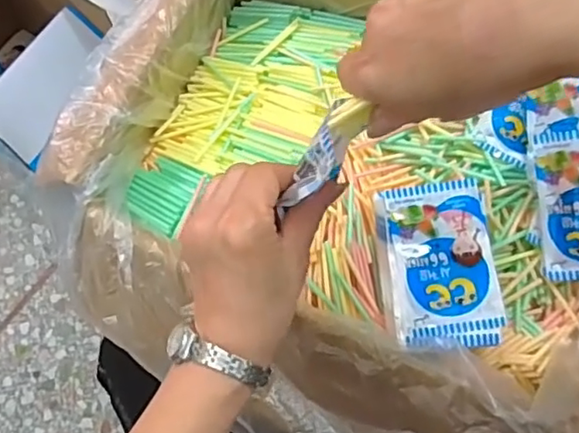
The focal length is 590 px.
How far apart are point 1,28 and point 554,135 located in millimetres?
915

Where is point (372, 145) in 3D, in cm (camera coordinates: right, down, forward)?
(7.0, -6.1, 49.7)

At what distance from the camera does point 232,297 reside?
1.034 feet

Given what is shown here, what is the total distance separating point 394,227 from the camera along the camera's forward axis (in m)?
0.435

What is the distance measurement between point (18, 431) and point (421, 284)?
91.7cm

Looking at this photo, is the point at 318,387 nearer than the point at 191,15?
Yes

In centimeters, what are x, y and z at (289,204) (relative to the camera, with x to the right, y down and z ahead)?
(0.0, -0.8, 34.4)

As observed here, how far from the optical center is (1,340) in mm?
1113

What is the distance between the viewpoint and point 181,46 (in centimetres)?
49.7

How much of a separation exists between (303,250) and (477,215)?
159 mm

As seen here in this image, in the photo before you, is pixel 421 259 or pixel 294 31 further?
pixel 294 31

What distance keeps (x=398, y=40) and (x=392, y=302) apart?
23.1 cm

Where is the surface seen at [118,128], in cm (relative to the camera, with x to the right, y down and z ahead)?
(-13.4, -6.9, 45.4)

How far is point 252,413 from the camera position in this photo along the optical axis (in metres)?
0.409

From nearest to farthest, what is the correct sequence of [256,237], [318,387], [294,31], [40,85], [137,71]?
[256,237]
[318,387]
[137,71]
[294,31]
[40,85]

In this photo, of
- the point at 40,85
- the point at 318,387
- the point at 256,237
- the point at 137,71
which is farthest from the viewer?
the point at 40,85

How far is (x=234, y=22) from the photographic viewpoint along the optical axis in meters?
0.569

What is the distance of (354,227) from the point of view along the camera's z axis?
1.512 feet

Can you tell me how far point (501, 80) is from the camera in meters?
0.223

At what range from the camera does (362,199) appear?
479 millimetres

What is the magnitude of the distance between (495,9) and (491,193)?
269 mm

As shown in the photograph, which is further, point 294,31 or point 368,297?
point 294,31

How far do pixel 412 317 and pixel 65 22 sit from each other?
2.139 feet
